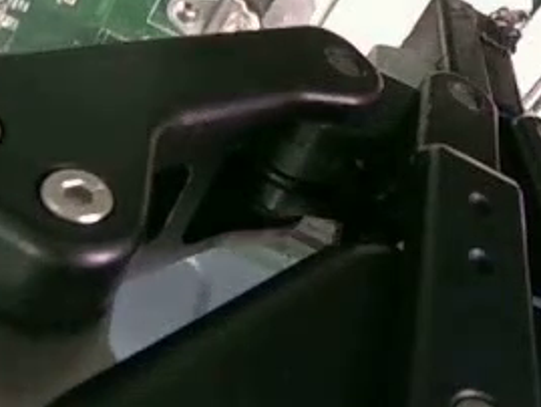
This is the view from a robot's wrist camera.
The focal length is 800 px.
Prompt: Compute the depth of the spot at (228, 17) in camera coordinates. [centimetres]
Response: 18.5 centimeters.

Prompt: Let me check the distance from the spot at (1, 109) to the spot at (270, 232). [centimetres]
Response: 4.2 centimeters.

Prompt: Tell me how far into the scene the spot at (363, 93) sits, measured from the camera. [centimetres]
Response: 10.5 centimeters.

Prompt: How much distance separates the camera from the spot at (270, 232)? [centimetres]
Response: 11.0 centimeters.

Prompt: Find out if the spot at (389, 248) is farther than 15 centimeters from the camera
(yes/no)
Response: No.

